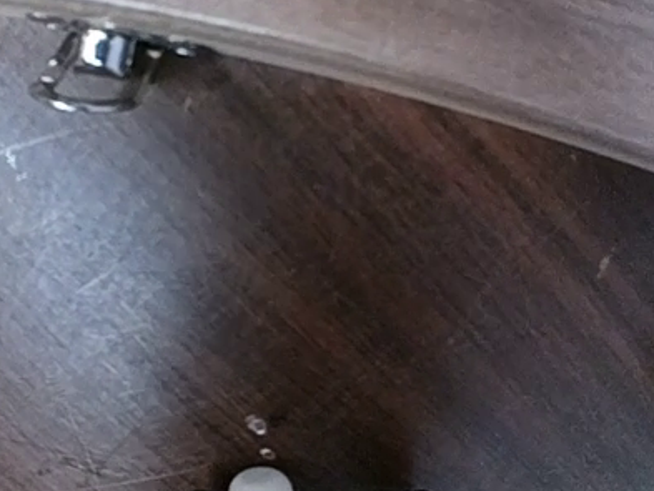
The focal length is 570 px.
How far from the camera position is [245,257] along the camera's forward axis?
0.283 feet

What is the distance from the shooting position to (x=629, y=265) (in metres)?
0.091

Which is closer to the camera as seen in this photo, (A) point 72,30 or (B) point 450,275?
(A) point 72,30

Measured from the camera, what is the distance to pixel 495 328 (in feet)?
0.301

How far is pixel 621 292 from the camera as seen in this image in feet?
0.301

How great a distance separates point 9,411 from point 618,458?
0.121 meters

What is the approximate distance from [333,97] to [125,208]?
3.6 cm

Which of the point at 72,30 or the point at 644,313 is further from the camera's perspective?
the point at 644,313

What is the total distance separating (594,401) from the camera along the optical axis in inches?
3.83

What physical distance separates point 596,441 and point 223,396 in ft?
0.239

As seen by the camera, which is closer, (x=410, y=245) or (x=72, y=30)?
(x=72, y=30)

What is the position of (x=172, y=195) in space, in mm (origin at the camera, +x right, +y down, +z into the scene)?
(-23, -7, 83)

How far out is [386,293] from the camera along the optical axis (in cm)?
8.9

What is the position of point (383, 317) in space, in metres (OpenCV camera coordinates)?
(0.009, 0.011, 0.090)

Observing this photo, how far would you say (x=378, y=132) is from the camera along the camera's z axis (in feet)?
0.272

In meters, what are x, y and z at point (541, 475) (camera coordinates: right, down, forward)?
(0.043, 0.046, 0.101)

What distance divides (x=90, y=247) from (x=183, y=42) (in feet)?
0.119

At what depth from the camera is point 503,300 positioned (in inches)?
3.56

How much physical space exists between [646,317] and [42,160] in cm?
10.8

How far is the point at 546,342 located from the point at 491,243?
2.2cm

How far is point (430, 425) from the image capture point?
0.314 feet
